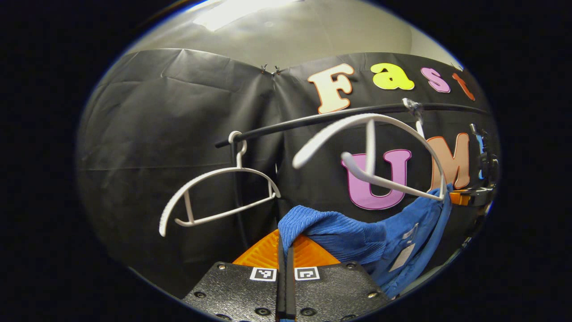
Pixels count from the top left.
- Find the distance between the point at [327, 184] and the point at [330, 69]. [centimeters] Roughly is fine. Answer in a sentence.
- It's about 69 centimeters.
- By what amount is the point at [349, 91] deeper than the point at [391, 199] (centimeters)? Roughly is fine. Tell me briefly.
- Something like 14 centimeters.
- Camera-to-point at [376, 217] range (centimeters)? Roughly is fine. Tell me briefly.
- Approximately 44 centimeters.
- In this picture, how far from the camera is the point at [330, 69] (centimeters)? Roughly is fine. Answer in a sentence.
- That's 60 centimeters.
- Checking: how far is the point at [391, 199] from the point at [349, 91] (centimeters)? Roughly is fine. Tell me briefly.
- Just about 57 centimeters.
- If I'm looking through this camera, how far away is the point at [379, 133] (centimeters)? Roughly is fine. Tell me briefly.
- Roughly 48 centimeters from the viewpoint.
